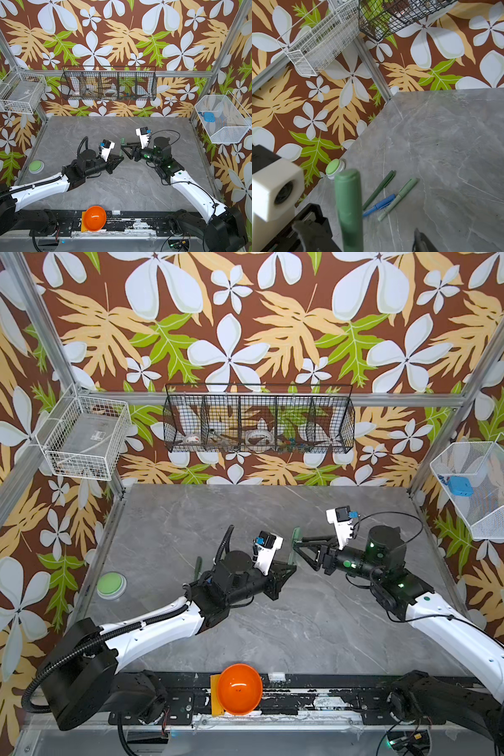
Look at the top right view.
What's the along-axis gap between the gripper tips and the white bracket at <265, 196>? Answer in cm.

Still 2.1 cm.

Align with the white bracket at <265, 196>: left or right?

It's left for the white bracket at <265, 196>.

